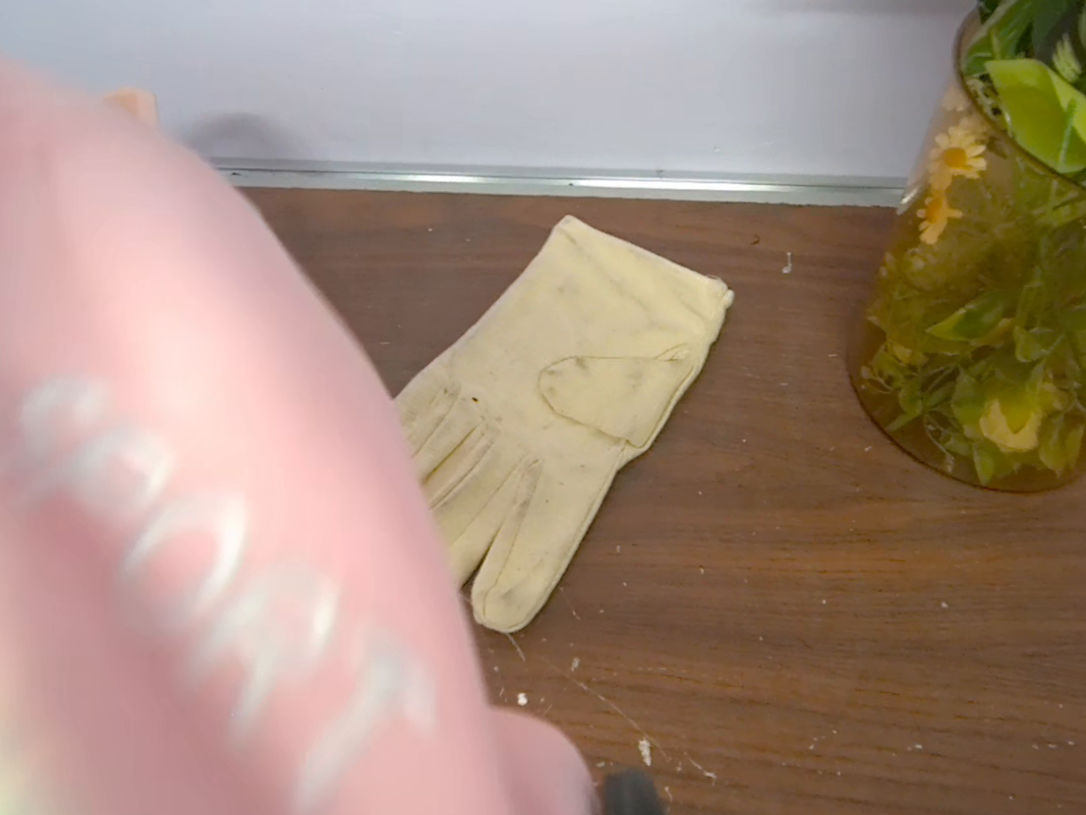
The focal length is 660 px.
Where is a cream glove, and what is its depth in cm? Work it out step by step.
Pixel: (550, 393)
Edges: (448, 350), (621, 466)
Size in pixels = sqrt((621 - 448)^2 + (466 - 350)^2) = 208 px
Actual size ≈ 12.4 cm
Distance from the camera = focal length * actual size / size in pixels = 660 * 12.4 / 208 = 39.3 cm
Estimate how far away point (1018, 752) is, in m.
0.290
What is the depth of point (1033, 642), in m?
0.315
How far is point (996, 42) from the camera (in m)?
0.255
